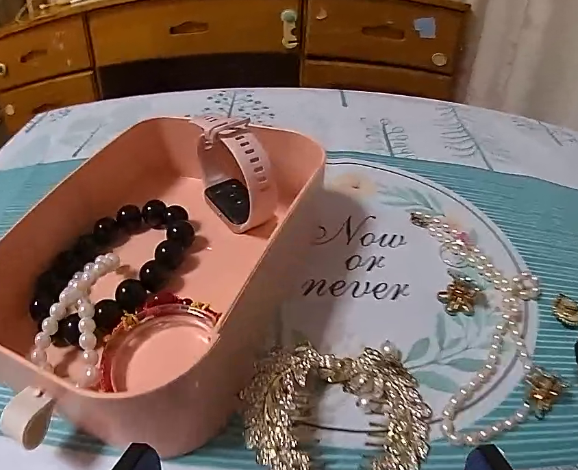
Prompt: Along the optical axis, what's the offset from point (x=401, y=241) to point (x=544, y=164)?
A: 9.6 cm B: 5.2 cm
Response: A

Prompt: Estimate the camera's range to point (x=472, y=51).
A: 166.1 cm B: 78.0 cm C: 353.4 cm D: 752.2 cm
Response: B

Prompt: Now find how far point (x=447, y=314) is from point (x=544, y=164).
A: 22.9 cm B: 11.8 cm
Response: A

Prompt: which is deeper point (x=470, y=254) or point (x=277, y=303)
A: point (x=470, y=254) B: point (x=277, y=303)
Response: A

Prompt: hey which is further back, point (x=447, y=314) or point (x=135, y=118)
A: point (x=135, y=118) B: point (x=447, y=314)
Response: A

